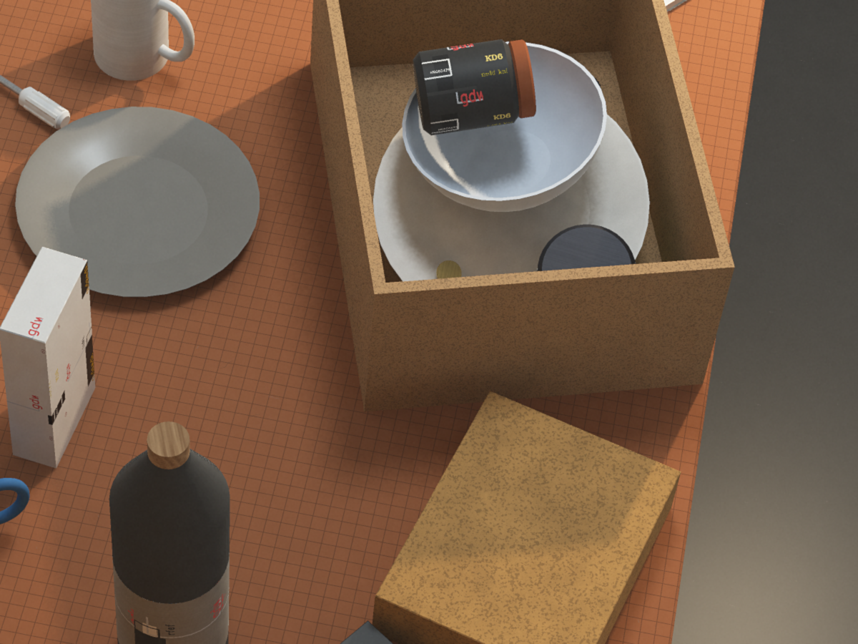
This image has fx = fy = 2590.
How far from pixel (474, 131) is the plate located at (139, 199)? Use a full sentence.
The estimated distance from pixel (474, 131) to the plate located at (139, 199) is 0.31m.
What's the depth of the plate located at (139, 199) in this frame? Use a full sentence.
The picture puts the plate located at (139, 199) at a depth of 2.34m.
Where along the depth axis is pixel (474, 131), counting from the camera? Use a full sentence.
The camera sees pixel (474, 131) at a depth of 2.33m.
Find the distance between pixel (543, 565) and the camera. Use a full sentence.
The depth of pixel (543, 565) is 2.08m.
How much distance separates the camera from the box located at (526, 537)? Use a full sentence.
From the lens, the box located at (526, 537) is about 2.10m away.
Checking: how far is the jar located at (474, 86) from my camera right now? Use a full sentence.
Measured from the camera, the jar located at (474, 86) is 2.22m away.
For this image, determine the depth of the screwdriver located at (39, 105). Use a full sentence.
The camera is separated from the screwdriver located at (39, 105) by 2.38m.
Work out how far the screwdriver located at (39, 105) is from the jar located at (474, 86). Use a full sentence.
A straight line from the screwdriver located at (39, 105) to the jar located at (474, 86) would be 0.43m long.
